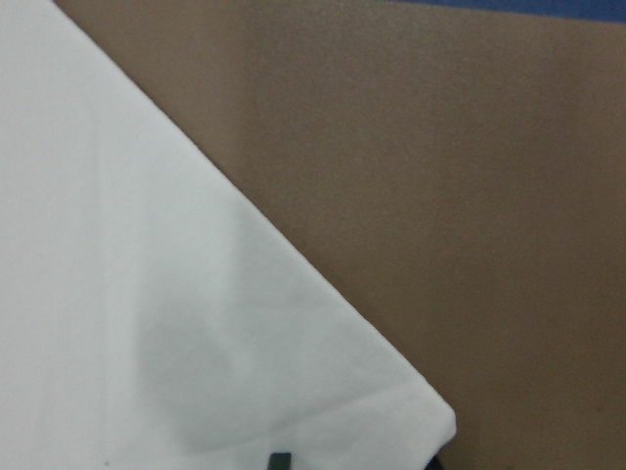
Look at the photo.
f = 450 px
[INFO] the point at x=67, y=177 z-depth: 15.1 cm
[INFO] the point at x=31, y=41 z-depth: 15.1 cm
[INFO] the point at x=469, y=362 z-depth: 14.7 cm
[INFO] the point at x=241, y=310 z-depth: 15.0 cm
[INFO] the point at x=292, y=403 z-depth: 15.0 cm
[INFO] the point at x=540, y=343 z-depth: 14.6 cm
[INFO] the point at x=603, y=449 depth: 14.6 cm
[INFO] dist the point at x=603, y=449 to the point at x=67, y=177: 19.8 cm
